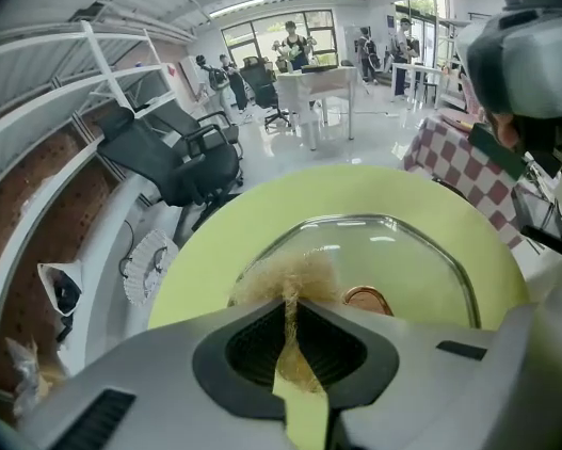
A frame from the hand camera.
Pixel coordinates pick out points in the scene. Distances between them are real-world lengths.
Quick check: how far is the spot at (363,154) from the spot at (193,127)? Looks like 183.2 centimeters.
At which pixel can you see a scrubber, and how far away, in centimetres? (292,275), 10.5 centimeters
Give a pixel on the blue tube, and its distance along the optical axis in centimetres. This photo doesn't show any blue tube.
